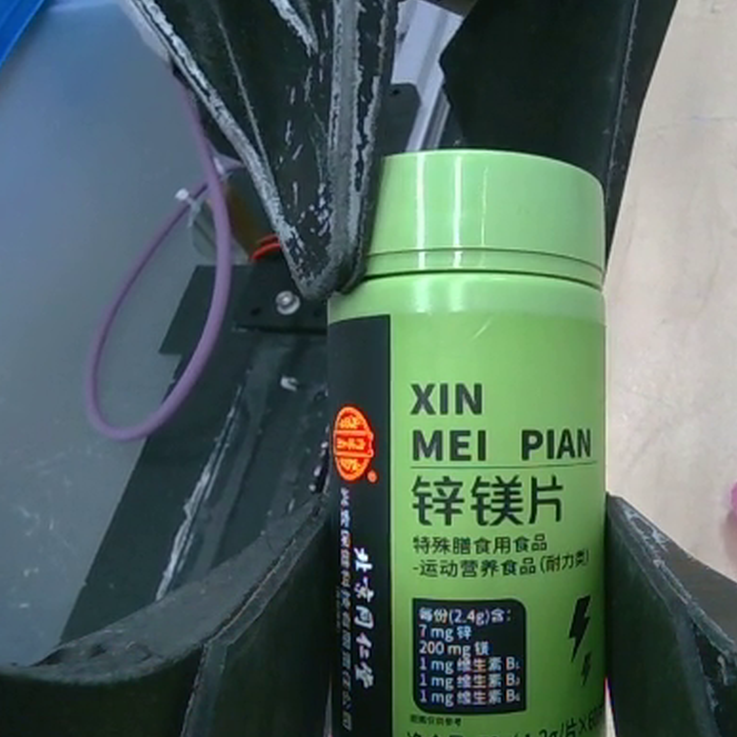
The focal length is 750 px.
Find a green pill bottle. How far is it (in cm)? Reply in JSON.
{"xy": [469, 339], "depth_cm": 11.0}
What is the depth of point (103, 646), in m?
0.076
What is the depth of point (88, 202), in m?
0.533
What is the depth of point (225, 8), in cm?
12.4
